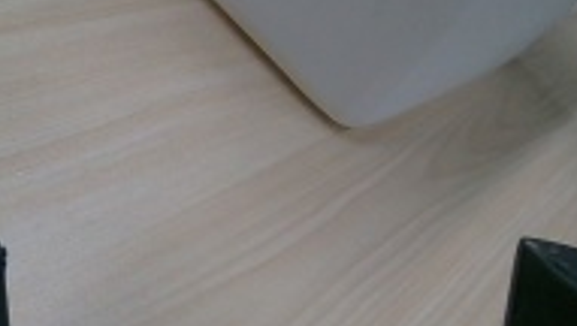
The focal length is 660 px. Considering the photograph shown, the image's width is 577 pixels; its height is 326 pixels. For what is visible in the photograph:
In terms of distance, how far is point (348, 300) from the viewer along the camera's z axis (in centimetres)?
21.3

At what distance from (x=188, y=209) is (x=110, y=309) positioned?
4.8 cm

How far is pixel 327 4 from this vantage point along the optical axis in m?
0.258

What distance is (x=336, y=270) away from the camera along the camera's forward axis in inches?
8.68

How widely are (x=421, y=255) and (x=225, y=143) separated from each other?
0.083 metres

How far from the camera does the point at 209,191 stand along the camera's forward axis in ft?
0.711

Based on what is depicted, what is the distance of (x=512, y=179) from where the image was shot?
32.0 centimetres

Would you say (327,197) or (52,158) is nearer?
(52,158)

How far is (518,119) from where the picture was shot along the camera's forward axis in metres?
0.369

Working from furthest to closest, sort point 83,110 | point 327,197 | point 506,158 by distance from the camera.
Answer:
point 506,158
point 327,197
point 83,110

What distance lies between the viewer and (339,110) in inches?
10.61

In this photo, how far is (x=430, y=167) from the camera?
29.1cm

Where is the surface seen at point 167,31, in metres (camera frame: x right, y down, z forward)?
(-0.050, -0.053, 0.268)

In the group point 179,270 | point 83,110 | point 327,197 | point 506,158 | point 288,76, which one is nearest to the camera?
point 179,270

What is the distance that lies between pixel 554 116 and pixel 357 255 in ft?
0.705

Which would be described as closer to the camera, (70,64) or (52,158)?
(52,158)

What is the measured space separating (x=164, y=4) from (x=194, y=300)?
146mm

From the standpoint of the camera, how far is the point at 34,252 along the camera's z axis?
16.8 centimetres

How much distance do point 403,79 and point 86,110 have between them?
0.118m

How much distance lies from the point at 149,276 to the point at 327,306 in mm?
59

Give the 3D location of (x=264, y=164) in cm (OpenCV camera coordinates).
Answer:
(-1.0, 0.1, 24.0)

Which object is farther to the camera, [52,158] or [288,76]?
[288,76]

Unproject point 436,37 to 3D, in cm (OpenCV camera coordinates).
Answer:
(5.0, -4.3, 24.6)
